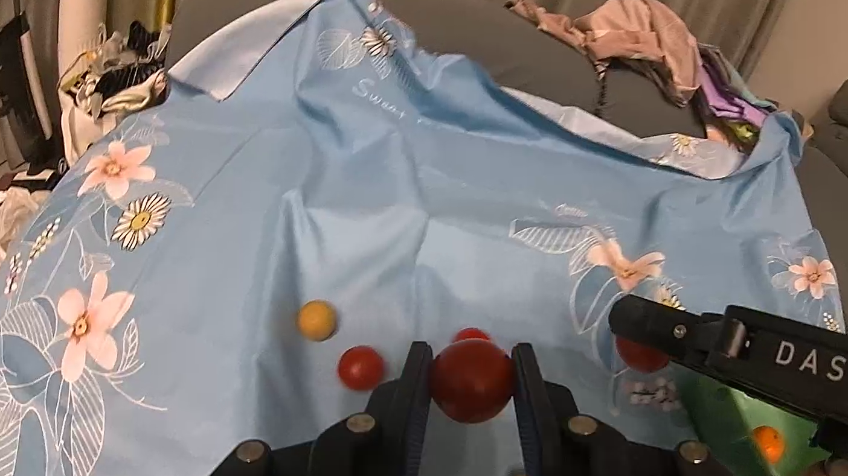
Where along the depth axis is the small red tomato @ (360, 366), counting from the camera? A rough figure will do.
From where the picture was taken, the small red tomato @ (360, 366) is about 20 cm away.
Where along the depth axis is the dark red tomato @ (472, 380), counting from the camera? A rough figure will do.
From where the picture was taken, the dark red tomato @ (472, 380) is about 11 cm away.
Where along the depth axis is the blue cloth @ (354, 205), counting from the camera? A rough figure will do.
From where the picture was taken, the blue cloth @ (354, 205) is about 30 cm away.
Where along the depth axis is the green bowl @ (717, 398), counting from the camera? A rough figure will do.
From where the picture was taken, the green bowl @ (717, 398) is about 19 cm away.
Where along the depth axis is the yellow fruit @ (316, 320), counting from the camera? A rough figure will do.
From where the picture was taken, the yellow fruit @ (316, 320) is about 22 cm away.
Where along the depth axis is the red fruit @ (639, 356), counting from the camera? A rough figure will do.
From where the picture was taken, the red fruit @ (639, 356) is about 14 cm away.
